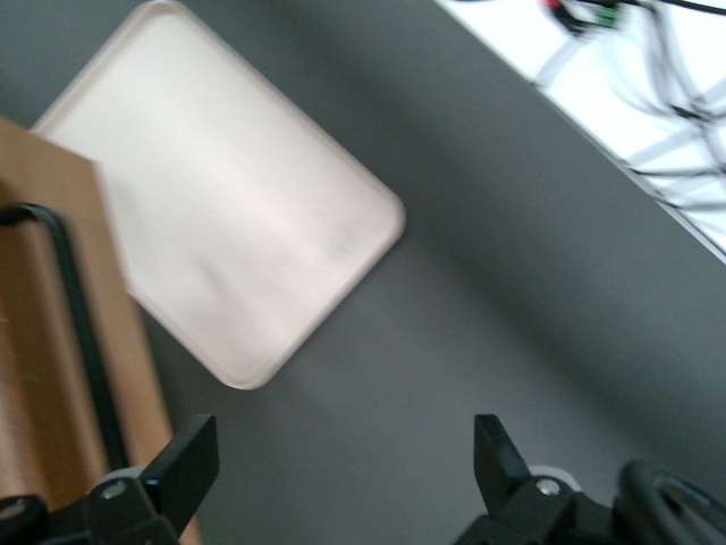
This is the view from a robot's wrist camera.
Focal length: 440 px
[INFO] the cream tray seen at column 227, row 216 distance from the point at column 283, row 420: 23.2 centimeters.
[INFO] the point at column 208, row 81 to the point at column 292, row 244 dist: 20.8 centimeters.
